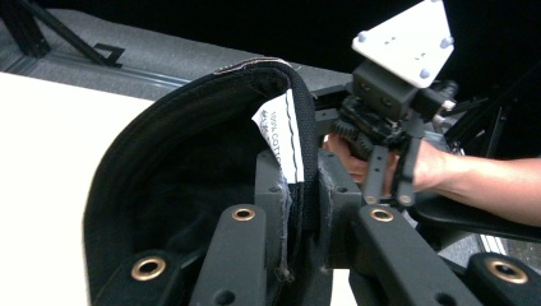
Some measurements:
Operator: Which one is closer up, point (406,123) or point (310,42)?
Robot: point (406,123)
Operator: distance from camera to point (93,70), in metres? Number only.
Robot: 1.40
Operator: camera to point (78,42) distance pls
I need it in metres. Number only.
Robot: 1.35
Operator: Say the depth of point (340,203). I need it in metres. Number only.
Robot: 0.08
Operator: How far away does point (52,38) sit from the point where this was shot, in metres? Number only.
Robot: 1.48
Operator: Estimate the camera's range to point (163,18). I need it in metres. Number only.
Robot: 1.57
